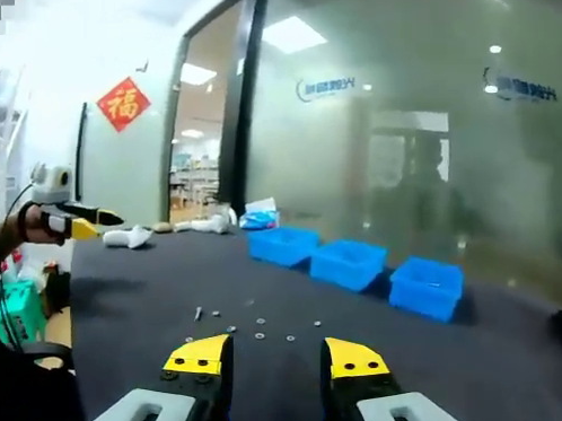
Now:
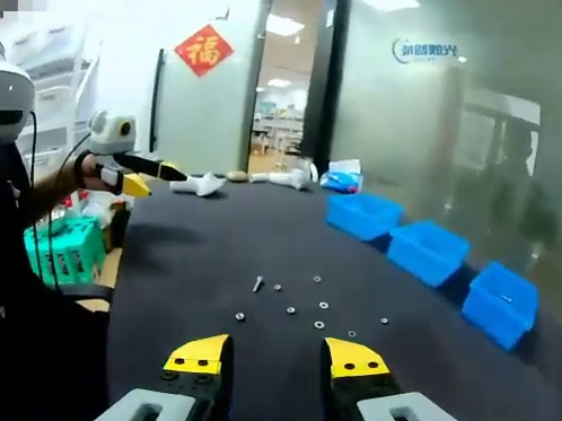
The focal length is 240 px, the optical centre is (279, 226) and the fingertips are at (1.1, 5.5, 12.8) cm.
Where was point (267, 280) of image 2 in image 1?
[205, 309]
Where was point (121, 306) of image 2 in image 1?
[81, 348]
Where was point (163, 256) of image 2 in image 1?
[108, 304]
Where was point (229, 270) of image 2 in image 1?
[172, 307]
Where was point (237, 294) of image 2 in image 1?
[182, 324]
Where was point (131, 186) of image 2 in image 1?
[80, 230]
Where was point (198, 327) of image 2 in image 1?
[155, 357]
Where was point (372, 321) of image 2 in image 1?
[307, 325]
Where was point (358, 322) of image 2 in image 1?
[294, 328]
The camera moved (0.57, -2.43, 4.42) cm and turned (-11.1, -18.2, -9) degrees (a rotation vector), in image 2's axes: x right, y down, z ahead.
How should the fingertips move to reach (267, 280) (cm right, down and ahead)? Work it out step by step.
Match in image 1: (205, 309)
Lens distortion: too large to triangulate
Depth: about 29.7 cm
Right of the camera = (x - centre x) * depth / focal length = (267 - 279) * 29.7 / 240 = -1.5 cm
Down from the camera = (y - centre y) * depth / focal length = (280 - 226) * 29.7 / 240 = 6.7 cm
From the fingertips = (right, down, depth) - fingertips = (-1.5, 6.7, 29.7) - (1.1, 5.5, 12.8) = (-2.6, 1.2, 16.9) cm
Is that point where the fingertips would close? no
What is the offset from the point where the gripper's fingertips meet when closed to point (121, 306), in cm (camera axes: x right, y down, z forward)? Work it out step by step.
Match in image 1: (81, 348)
Lens distortion: too large to triangulate
Depth: about 20.7 cm
Right of the camera: about -17.1 cm
Down from the camera: about 8.6 cm
From the fingertips = (right, down, depth) - fingertips = (-17.1, 8.6, 20.7) - (1.1, 5.5, 12.8) = (-18.2, 3.1, 7.9) cm
Is that point where the fingertips would close? no
